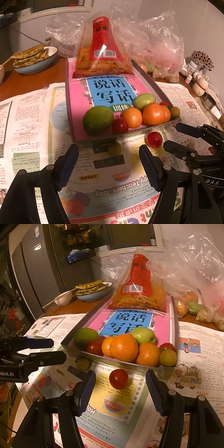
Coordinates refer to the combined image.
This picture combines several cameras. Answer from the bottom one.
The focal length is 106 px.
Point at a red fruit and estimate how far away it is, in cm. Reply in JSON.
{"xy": [119, 378], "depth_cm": 14.7}
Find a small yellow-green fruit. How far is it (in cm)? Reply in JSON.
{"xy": [83, 363], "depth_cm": 18.8}
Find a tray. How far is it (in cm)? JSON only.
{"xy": [122, 362], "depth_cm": 14.8}
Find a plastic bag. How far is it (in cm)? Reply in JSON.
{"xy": [200, 281], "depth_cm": 17.0}
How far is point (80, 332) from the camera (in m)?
0.201
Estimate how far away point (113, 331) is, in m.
0.249
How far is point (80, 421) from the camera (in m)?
0.125
